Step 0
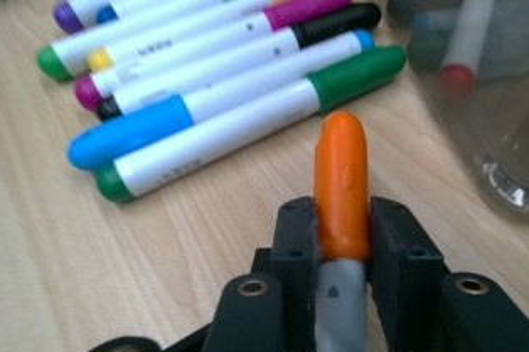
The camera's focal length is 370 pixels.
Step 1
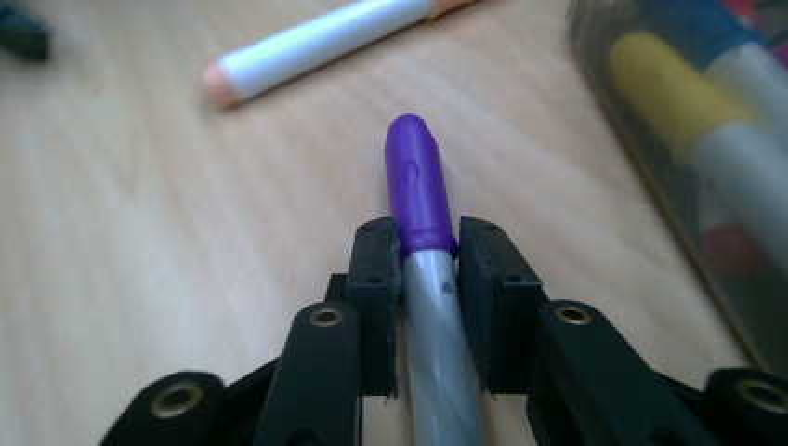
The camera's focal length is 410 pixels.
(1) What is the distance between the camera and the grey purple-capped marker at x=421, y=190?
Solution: The grey purple-capped marker at x=421, y=190 sits about 0.095 m away.
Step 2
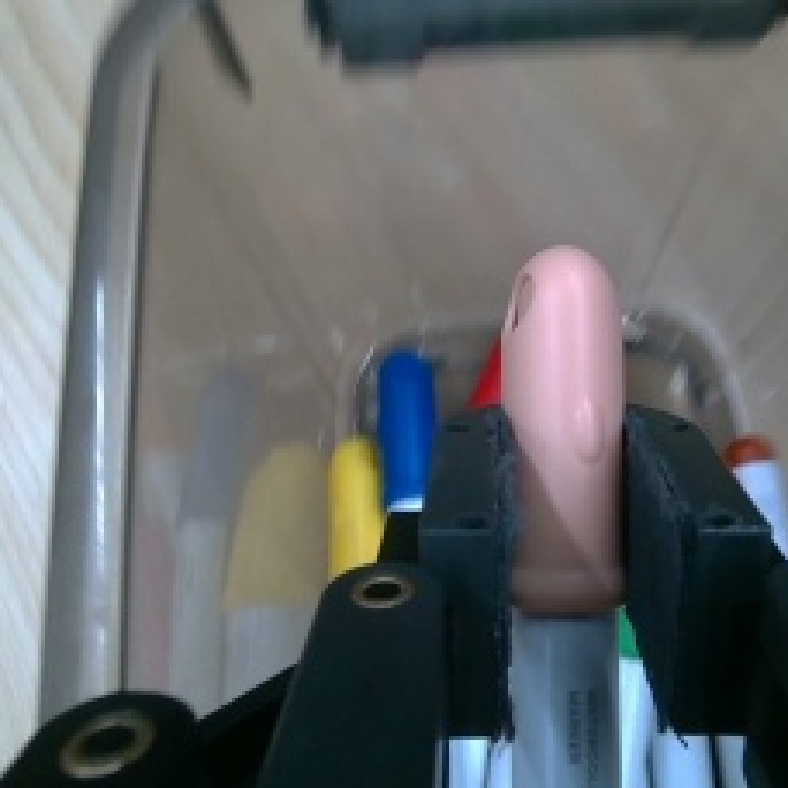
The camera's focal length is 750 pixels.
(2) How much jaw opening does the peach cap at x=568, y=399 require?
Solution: Roughly 0.015 m.
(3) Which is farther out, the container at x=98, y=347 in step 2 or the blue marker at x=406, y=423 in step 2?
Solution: That would be the blue marker.
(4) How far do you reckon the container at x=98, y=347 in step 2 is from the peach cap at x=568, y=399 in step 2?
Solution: Roughly 0.065 m.
